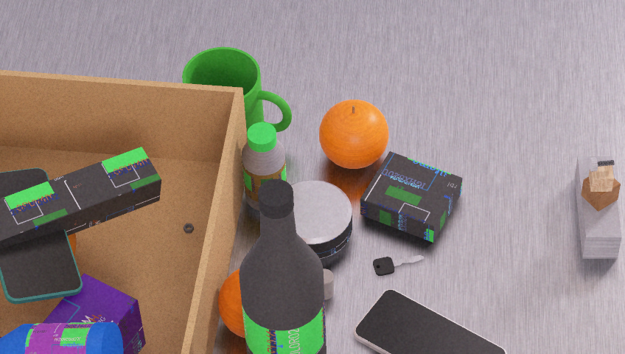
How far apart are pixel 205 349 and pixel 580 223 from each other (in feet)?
1.386

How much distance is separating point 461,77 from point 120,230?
43.0cm

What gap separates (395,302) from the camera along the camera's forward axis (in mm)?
1680

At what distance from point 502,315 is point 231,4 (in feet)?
1.757

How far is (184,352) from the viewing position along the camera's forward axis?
1516 millimetres

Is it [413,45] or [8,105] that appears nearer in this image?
[8,105]

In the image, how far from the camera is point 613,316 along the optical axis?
1672 mm

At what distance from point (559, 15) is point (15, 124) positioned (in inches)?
25.32

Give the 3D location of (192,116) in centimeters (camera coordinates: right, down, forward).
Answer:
(-12.7, -6.4, 175.6)

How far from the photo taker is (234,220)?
1733 mm

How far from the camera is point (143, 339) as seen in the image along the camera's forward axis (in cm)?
165.3

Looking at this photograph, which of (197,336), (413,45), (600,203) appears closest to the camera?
(197,336)

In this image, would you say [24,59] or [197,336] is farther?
[24,59]

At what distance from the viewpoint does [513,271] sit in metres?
1.711

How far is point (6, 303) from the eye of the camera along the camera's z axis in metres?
1.699

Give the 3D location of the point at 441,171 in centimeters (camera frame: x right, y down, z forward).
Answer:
(13.7, -0.6, 176.1)

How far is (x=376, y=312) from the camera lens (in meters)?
1.673
